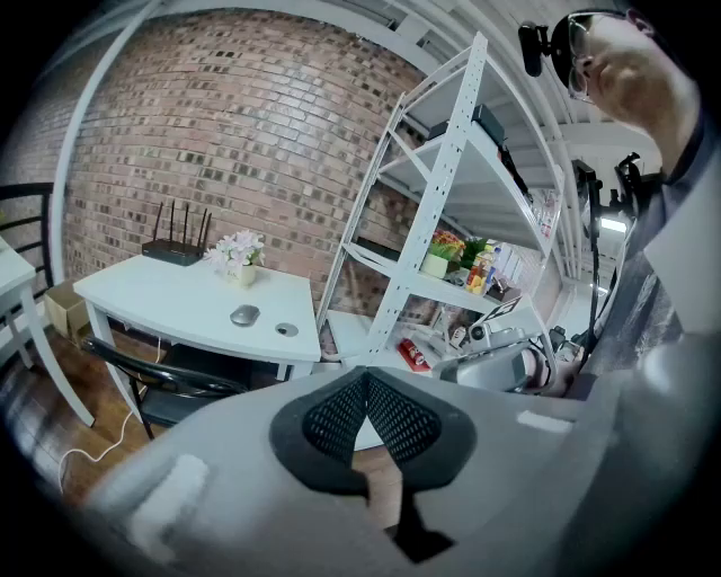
Give a pixel on the mouse, and its distance along the optical axis in millimeters. Write "NOT_FOUND" for anything that's not in the picture.
Answer: <243, 316>, 421 millimetres
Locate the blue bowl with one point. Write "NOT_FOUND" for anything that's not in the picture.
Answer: NOT_FOUND
